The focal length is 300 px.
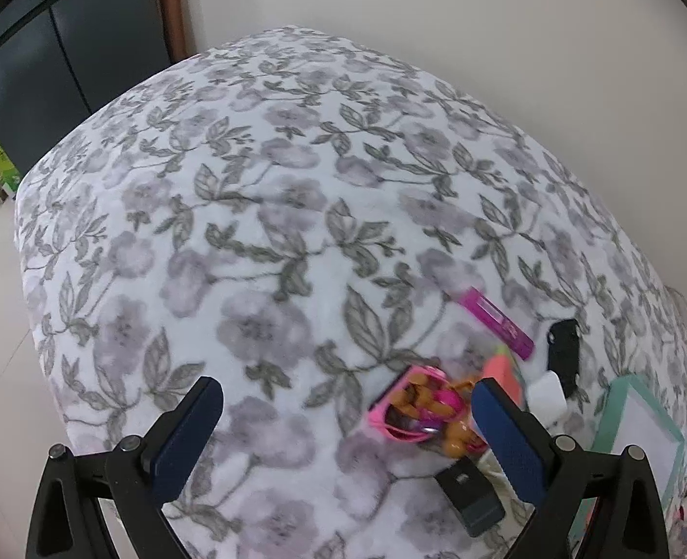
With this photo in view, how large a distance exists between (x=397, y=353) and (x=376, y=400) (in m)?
0.039

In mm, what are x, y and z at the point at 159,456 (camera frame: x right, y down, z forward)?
(-50, 46, 58)

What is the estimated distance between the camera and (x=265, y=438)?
0.180 m

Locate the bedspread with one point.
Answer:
(249, 203)

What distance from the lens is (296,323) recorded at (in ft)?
0.716

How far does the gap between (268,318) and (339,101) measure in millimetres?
302

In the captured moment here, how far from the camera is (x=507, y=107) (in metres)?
0.382

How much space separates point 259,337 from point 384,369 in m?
0.095

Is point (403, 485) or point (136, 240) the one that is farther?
point (136, 240)

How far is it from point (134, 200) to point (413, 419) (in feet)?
1.116

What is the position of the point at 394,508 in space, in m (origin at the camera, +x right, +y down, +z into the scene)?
(0.036, 0.161, 0.164)

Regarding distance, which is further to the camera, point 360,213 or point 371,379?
point 360,213

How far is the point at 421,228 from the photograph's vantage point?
10.32 inches

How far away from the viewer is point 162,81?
15.04 inches

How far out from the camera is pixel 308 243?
0.248 m

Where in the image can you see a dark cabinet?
(30, 73)

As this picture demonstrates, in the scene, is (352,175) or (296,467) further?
(352,175)

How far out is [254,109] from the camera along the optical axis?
0.332m

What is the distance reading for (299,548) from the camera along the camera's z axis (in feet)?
0.475
